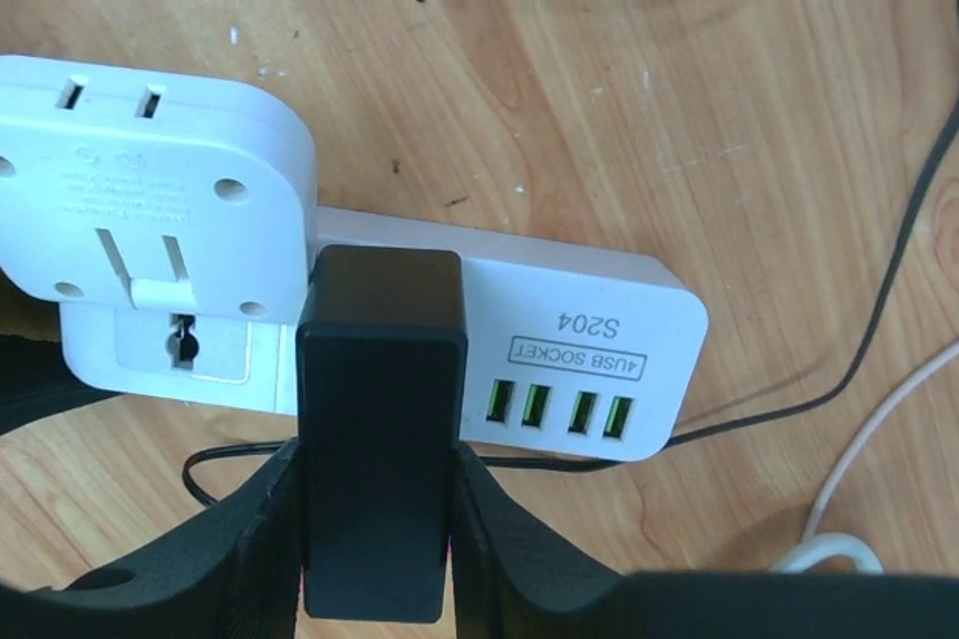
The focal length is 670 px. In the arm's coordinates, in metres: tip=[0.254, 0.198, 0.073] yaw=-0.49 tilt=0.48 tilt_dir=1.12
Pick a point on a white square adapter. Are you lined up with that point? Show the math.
White square adapter: at (127, 177)
Spot straight below the gripper: (380, 454)
Gap right in the picture: about -0.042 m
Gap up in the picture: about 0.062 m
Picture right, in the arm's axes = (cos(yaw), sin(yaw)) = (cos(-0.49), sin(-0.49)) = (0.882, -0.471)
Picture up, in the arm's axes = (-sin(yaw), cos(yaw)) = (0.471, 0.882)
Move = gap right * picture right + gap up * picture up = -0.042 * (0.882, -0.471) + 0.062 * (0.471, 0.882) = (-0.008, 0.074) m
New position = tip + move = (0.254, 0.198) + (-0.008, 0.074) = (0.246, 0.272) m
Distance to move = sqrt((-0.008)^2 + 0.074^2) = 0.074 m
Lined up (within 0.02 m)? 0.074 >= 0.02, so no
